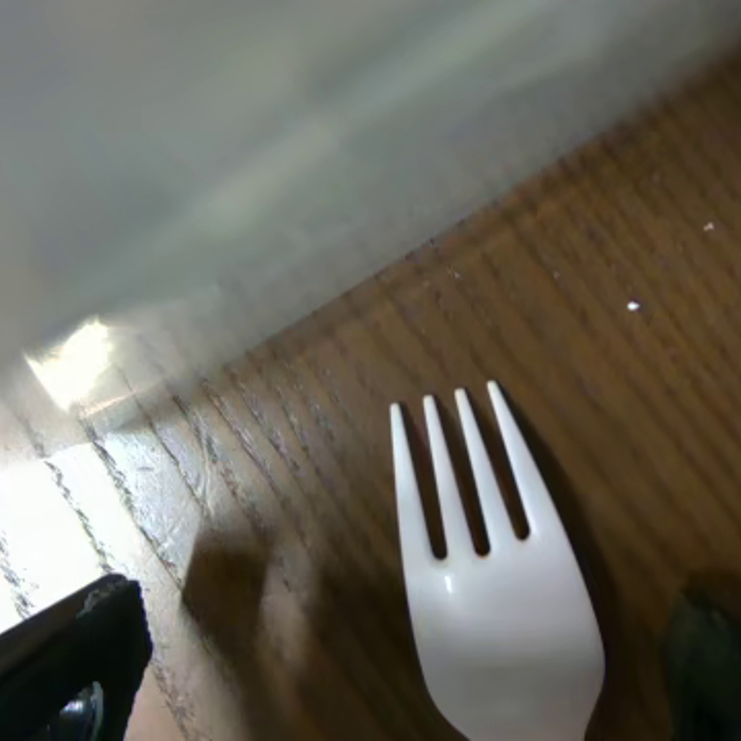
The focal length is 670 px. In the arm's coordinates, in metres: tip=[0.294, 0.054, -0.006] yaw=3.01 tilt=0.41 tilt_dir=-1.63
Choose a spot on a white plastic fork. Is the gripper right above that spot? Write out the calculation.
White plastic fork: pixel (509, 641)
Where the gripper would land: (400, 588)
Offset right in the image ≈ 0.017 m
Offset up in the image ≈ -0.007 m
Image right, in the arm's axes = (cos(yaw), sin(yaw)) = (cos(3.01), sin(3.01)) = (-0.991, 0.131)
Image up, in the arm's axes = (-sin(yaw), cos(yaw)) = (-0.131, -0.991)
Move = offset right · image right + offset up · image up = 0.017 · (-0.991, 0.131) + (-0.007) · (-0.131, -0.991) = (-0.016, 0.009) m
Goal = tip + move = (0.294, 0.054) + (-0.016, 0.009) = (0.278, 0.063) m
Distance to move = √((-0.016)² + 0.009²) = 0.018 m
Lined up (within 0.02 m)? 0.018 < 0.02, so yes
